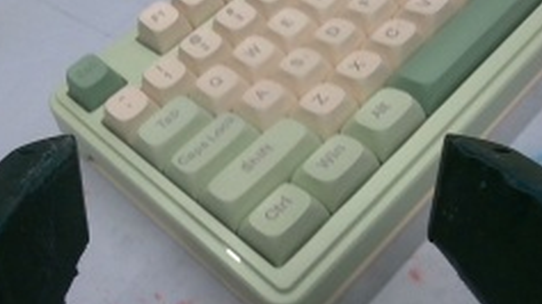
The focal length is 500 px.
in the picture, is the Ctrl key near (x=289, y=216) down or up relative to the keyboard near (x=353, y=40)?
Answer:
Down.
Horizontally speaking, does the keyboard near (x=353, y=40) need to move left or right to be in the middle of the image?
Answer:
Left.
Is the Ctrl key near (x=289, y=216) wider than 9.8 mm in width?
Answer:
Yes.
